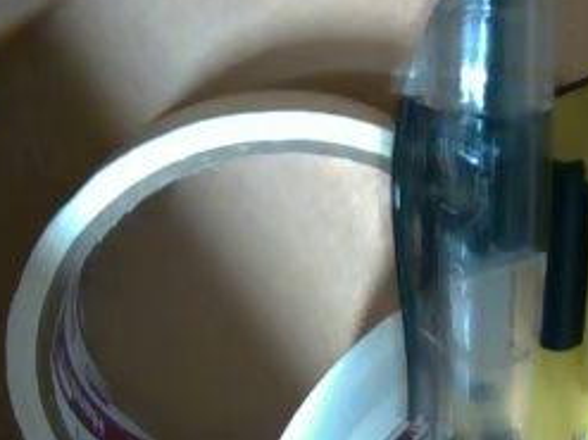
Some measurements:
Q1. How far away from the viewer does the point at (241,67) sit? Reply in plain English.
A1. I'd estimate 146 millimeters.

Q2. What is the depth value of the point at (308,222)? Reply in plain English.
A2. Approximately 154 millimeters.

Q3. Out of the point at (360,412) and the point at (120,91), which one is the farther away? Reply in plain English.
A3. The point at (120,91), I'd say.

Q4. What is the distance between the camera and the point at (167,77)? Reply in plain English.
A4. 146 millimeters.

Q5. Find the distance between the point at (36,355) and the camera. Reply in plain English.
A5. Depth: 136 millimeters.

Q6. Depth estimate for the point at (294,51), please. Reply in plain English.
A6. That's 145 millimeters.

